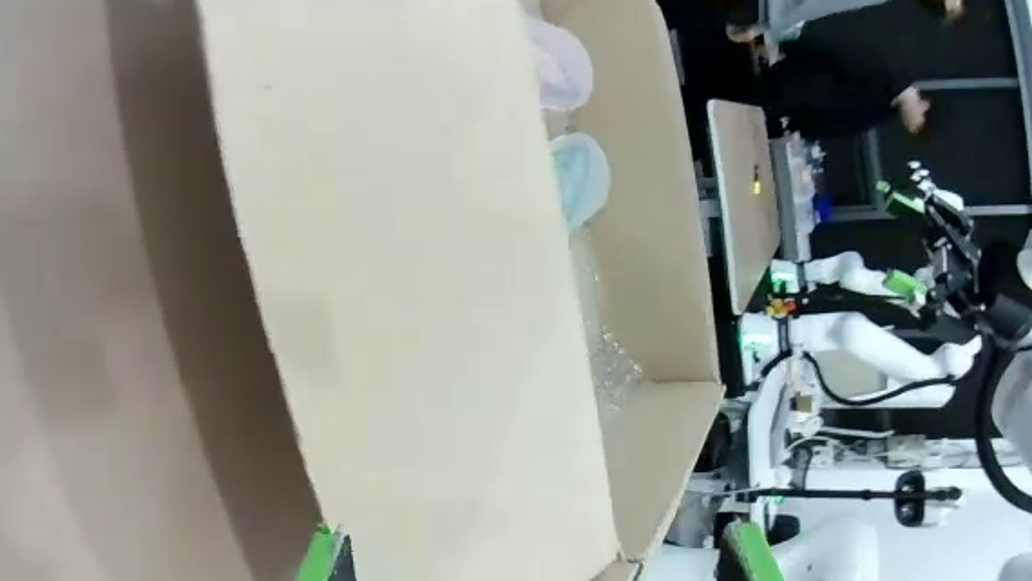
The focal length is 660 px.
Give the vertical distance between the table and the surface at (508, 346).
9.0 cm

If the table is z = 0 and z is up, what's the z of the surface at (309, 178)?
7.1 cm

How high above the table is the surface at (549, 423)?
9.5 cm

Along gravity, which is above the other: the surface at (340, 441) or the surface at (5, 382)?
The surface at (340, 441)

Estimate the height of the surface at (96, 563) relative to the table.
0.0 cm

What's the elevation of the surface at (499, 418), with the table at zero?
8.7 cm

